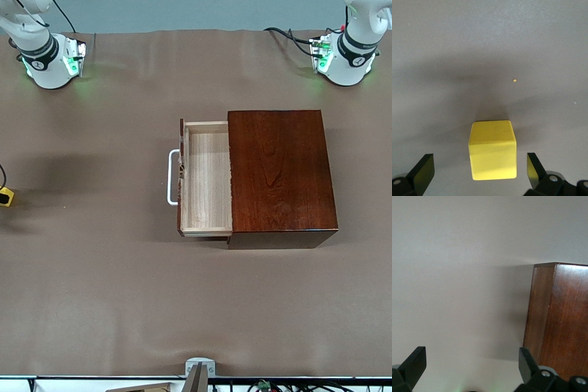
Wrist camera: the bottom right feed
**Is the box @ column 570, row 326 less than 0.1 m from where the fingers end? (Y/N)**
N.

